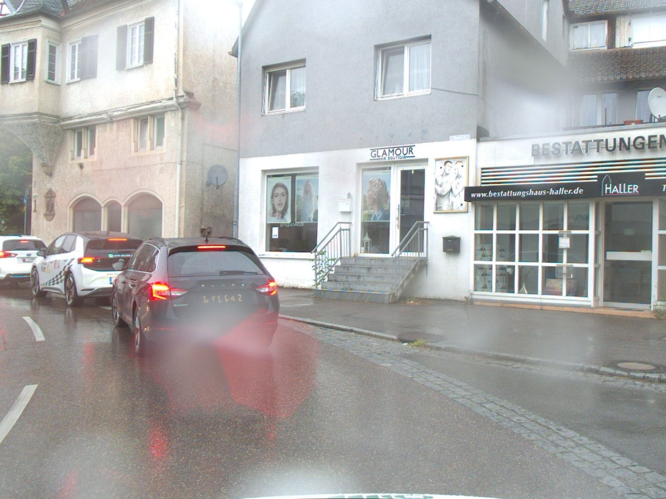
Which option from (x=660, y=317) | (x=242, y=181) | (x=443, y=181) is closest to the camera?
(x=660, y=317)

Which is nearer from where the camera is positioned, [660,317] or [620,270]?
[660,317]

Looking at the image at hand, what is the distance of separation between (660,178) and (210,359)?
384 inches

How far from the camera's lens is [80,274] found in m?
14.1

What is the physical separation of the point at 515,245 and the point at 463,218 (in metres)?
2.86

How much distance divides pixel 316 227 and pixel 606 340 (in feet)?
32.2

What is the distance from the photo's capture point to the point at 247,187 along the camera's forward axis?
20.0 metres

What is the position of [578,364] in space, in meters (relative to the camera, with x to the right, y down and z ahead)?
(3.04, 1.36, 8.26)

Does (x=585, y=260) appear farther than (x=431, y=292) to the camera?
No

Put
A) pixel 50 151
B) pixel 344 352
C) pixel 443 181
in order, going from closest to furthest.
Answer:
pixel 344 352 < pixel 443 181 < pixel 50 151

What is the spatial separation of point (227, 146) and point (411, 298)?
1039 cm

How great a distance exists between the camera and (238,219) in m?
19.8

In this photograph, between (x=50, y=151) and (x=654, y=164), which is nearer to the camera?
(x=654, y=164)

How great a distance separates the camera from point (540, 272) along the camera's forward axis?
14.5 m

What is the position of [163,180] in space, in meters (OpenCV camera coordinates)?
(-5.63, -2.19, 22.48)

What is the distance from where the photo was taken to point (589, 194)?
45.2ft

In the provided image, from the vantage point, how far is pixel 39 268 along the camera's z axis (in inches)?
641

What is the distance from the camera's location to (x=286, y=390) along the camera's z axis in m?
8.07

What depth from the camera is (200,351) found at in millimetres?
8210

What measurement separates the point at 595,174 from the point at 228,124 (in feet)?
43.1

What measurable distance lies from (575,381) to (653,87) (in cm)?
1851

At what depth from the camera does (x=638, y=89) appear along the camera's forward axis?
22937mm

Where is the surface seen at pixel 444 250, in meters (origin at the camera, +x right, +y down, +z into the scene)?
(2.70, 0.03, 16.14)
